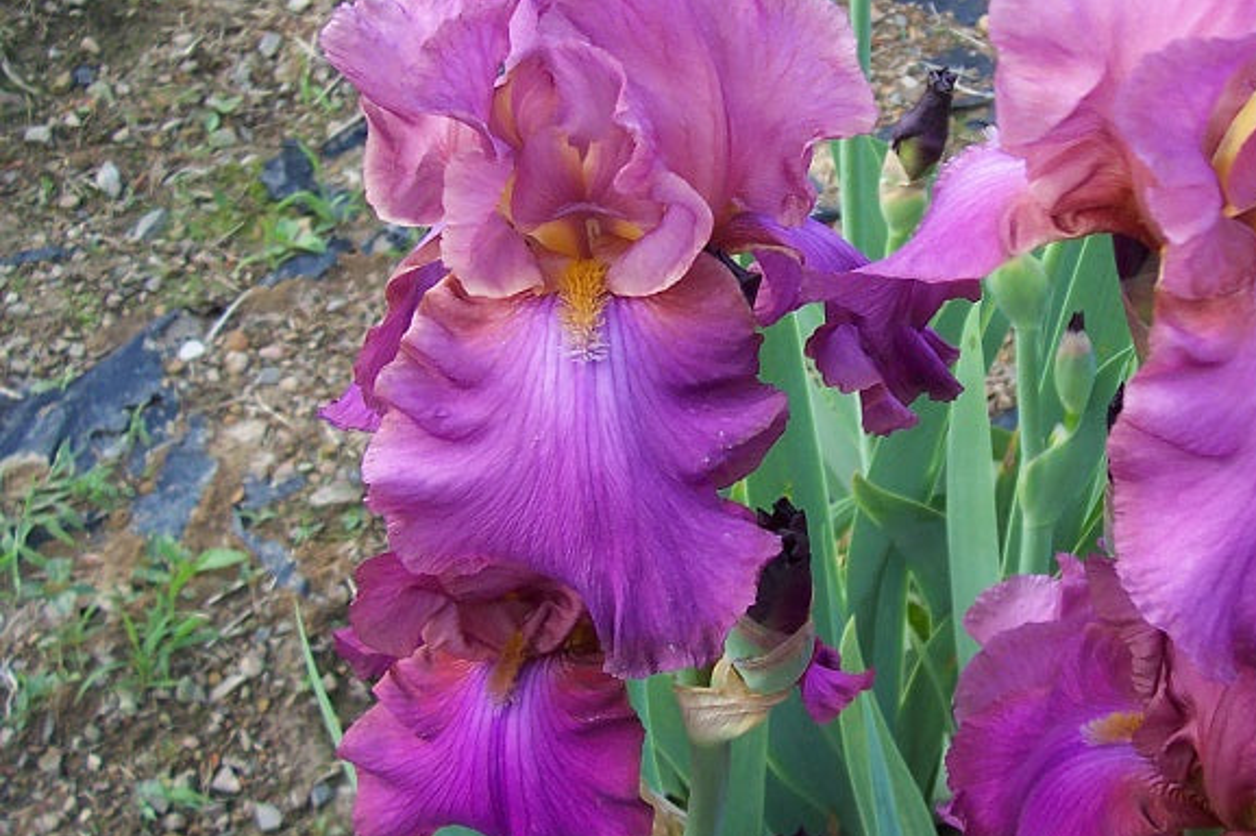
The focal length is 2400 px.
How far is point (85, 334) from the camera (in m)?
0.865
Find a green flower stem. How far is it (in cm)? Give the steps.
Position in the image: (1030, 451)
Edges: (1028, 327), (1032, 573)
Span in pixels = √((1032 - 1028)² + (573 - 327)²) = 246 px
Real span ≈ 5.1 cm
Depth = focal length · real span / span in pixels = 2400 · 5.1 / 246 = 49.8 cm
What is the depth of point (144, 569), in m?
0.774
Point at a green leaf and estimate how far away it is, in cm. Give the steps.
Position in the image: (971, 490)
Edges: (963, 660), (971, 316)
Span in pixels = √((971 - 963)² + (660 - 316)²) = 344 px
Real span ≈ 7.8 cm
Depth = focal length · real span / span in pixels = 2400 · 7.8 / 344 = 54.4 cm
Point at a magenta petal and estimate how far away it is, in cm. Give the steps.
Position in the image: (586, 456)
Edges: (386, 373), (778, 543)
Span in pixels = √((778 - 386)² + (543 - 373)²) = 427 px
Real span ≈ 7.0 cm
Depth = focal length · real span / span in pixels = 2400 · 7.0 / 427 = 39.3 cm
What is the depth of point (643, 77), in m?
0.404
